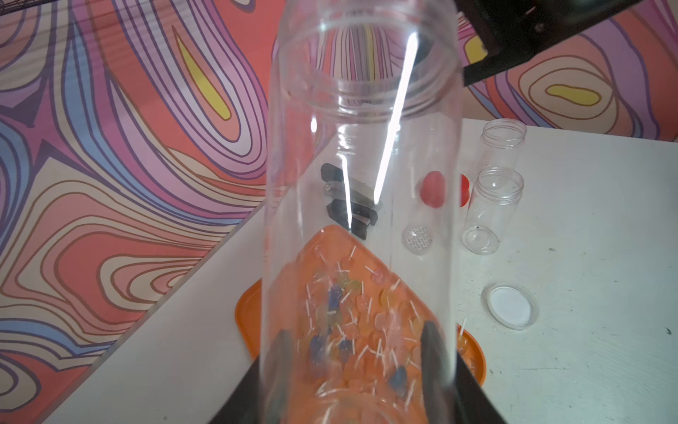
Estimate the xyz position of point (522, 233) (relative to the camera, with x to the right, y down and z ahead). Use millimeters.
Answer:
(289, 38, 377)

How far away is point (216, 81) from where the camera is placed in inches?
17.68

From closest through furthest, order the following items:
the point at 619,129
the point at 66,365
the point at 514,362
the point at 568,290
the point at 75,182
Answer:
the point at 514,362 < the point at 568,290 < the point at 75,182 < the point at 66,365 < the point at 619,129

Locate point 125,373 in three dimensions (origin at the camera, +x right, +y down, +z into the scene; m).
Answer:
(-0.328, 0.236, 0.360)

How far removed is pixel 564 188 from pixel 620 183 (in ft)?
0.262

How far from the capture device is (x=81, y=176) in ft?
1.111

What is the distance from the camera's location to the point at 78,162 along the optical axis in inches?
13.08

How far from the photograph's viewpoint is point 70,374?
1.249 feet

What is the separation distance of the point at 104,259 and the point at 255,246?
0.756 ft

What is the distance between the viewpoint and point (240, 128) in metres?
0.508

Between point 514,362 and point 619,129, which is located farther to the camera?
point 619,129

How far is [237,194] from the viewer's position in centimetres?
53.9

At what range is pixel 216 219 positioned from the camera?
1.684 feet

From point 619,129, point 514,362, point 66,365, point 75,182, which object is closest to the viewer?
point 514,362

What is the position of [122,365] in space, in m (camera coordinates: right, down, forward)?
(-0.341, 0.230, 0.370)

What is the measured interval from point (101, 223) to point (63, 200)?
2.04 inches

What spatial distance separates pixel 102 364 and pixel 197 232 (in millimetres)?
232

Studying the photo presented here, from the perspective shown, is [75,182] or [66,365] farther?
[66,365]

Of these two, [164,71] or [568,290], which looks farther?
[164,71]

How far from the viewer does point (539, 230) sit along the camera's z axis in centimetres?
37.5

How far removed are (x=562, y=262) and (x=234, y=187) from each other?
1.953 ft

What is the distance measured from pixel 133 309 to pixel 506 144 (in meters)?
0.701

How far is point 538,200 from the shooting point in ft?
1.348
